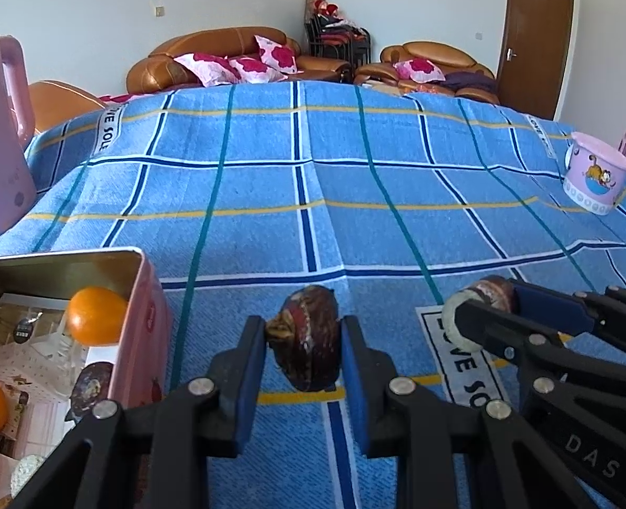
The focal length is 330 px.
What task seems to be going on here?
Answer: Dark brown items seem to be getting picked up and moved, perhaps into or out of the pink container.
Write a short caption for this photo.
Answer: A black gripper holds a dark brown, wrinkled item above a blue plaid cloth.
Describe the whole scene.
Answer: Black gripper jaws hold a dark brown, wrinkled item over a surface covered with a blue plaid cloth, and a second gripper on the right holds something similar. A pink container with an orange fruit and other things inside sits on the left, and a pink cup with a cartoon picture is on the right. Brown sofas with pink and white cushions and a brown door are in the background.
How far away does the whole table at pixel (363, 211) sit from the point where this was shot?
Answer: around 25.9 centimeters
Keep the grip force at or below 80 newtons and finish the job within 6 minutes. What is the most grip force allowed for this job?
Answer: The most grip force allowed is 80 newtons.
